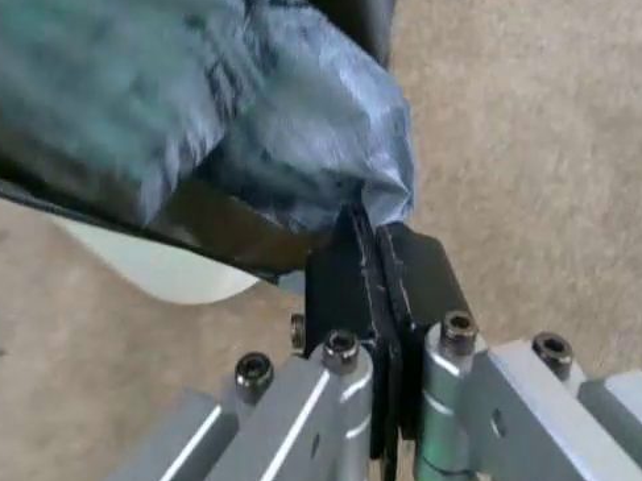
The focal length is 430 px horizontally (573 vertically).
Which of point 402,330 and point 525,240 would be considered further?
point 525,240

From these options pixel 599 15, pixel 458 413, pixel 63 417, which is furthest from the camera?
pixel 599 15

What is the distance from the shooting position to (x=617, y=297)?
35.4 centimetres

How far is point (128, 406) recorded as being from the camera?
0.334 meters

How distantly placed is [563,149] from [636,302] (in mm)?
116

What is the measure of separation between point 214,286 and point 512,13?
1.213 feet

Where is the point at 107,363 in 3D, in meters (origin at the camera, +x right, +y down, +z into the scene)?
(-0.173, 0.074, 0.345)

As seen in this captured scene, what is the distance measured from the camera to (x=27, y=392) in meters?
0.340

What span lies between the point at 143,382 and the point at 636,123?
47.7 centimetres

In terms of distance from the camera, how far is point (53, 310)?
36.0cm

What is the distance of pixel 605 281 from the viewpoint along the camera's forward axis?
0.359 m

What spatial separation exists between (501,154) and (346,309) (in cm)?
34.6

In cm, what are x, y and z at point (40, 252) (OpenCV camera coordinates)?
(-25.1, 0.8, 37.7)

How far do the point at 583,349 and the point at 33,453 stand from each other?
1.415 feet

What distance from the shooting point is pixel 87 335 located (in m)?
0.353

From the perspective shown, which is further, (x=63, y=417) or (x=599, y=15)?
(x=599, y=15)

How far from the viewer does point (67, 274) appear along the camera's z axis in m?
0.370

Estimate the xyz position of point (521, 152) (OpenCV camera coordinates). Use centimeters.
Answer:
(18.6, -6.2, 39.9)

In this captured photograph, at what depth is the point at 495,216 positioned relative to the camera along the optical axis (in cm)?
37.9

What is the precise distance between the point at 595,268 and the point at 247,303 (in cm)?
29.3

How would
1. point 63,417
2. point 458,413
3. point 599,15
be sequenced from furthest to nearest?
point 599,15 > point 63,417 > point 458,413

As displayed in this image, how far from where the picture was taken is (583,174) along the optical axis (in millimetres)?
391

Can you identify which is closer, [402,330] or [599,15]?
[402,330]
